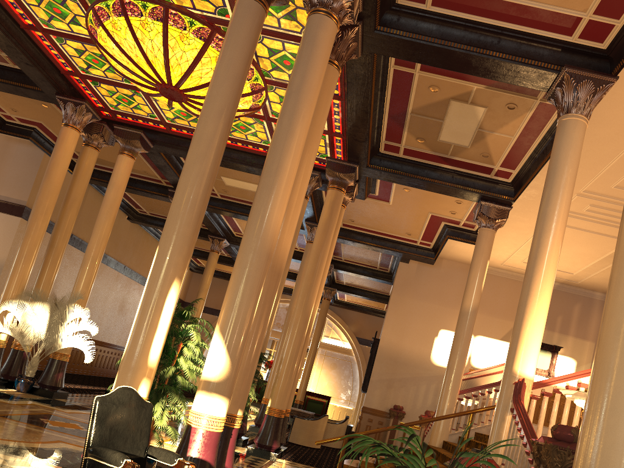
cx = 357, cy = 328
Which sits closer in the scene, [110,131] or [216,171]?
[216,171]

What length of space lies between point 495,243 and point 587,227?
271 cm

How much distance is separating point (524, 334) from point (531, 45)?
11.8 ft

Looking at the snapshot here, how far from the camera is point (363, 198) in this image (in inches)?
477

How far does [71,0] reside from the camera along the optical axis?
8.01 meters

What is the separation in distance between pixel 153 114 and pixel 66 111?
65.1 inches

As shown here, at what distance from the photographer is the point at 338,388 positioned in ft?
88.3

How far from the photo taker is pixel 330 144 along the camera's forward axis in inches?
410

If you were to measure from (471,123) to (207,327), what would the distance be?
69.9 ft

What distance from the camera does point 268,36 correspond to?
25.3ft

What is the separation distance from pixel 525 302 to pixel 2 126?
14327 millimetres

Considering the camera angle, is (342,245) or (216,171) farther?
(342,245)

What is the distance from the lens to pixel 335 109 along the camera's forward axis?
9224mm

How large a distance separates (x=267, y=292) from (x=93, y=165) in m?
7.86

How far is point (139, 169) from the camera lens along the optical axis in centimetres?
1480

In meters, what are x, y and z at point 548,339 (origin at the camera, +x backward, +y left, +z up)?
(-15.86, -5.84, -0.32)

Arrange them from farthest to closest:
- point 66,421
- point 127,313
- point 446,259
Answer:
1. point 127,313
2. point 446,259
3. point 66,421

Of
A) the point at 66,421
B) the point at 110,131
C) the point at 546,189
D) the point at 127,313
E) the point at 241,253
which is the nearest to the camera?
the point at 241,253

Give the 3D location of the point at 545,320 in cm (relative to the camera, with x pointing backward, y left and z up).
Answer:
(-620, -224, 10)

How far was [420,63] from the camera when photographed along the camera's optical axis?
7.02 metres

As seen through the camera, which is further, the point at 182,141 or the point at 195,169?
the point at 182,141

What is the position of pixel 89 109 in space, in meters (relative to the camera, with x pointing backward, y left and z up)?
(-10.79, 5.44, 4.46)

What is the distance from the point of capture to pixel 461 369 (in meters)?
10.3
